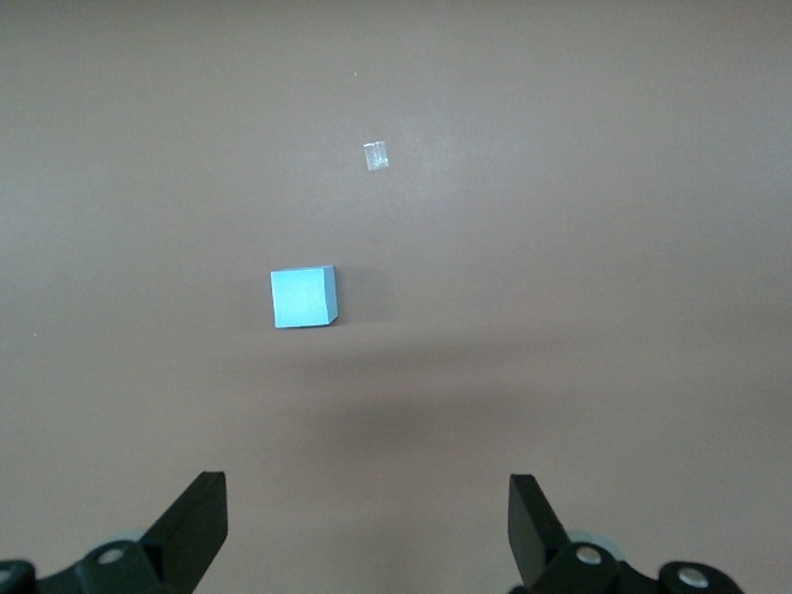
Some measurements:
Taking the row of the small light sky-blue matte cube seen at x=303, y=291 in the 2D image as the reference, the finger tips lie below it.
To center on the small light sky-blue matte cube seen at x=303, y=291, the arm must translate left.
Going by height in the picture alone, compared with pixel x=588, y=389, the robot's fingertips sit lower.
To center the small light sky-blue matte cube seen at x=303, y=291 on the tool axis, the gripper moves 9.1 cm to the left and 4.4 cm up.
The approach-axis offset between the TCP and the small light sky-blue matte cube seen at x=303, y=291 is 34.6 cm.
